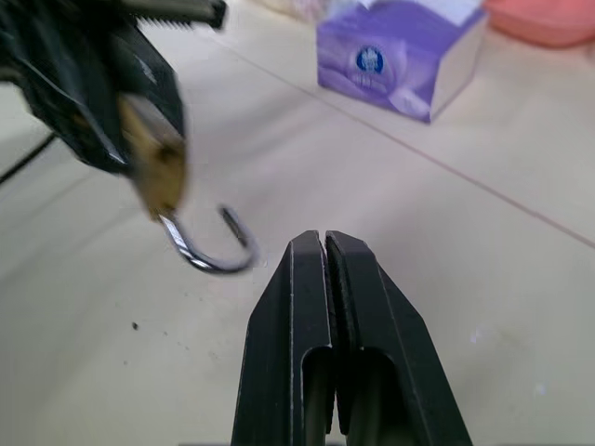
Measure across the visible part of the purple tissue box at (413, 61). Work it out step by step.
Actual size ≈ 14.1 cm
Edges: (317, 61), (477, 61)
Apparent size = 477 - 317 = 160 px
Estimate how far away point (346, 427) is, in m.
0.066
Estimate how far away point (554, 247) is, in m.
0.213
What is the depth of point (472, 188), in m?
0.248
